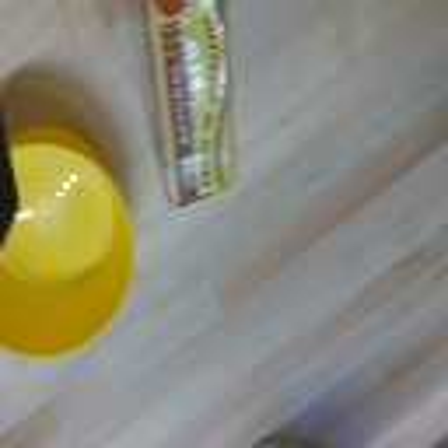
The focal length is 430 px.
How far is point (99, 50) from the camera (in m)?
0.30
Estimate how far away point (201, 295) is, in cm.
40.0
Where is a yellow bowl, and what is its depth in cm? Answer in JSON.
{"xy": [43, 316], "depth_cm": 33.0}
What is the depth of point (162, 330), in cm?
40.2
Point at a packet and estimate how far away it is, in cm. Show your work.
Location: (190, 61)
Edge pixels: (157, 103), (227, 99)
Apparent size = sqrt((227 - 157)**2 + (103 - 99)**2) = 70 px
Actual size ~ 3.3 cm
Distance from the camera = focal length * actual size / apparent size = 430 * 3.3 / 70 = 20.3 cm
